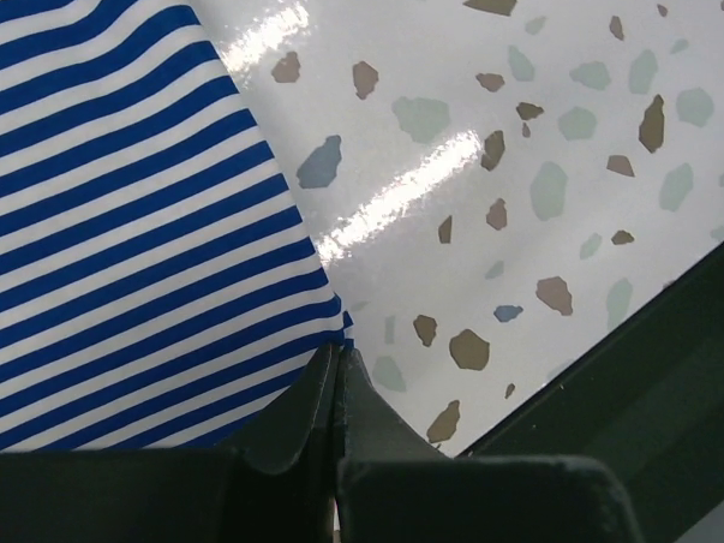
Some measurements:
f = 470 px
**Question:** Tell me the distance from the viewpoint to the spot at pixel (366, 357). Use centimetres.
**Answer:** 16.9

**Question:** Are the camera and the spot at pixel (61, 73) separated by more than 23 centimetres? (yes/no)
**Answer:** No

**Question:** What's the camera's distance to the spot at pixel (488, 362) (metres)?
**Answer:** 0.181

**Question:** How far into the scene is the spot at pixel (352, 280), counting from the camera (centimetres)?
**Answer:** 16.2

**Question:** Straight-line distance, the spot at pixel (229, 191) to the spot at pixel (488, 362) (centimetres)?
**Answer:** 11.4

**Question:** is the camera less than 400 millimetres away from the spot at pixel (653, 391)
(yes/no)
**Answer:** Yes

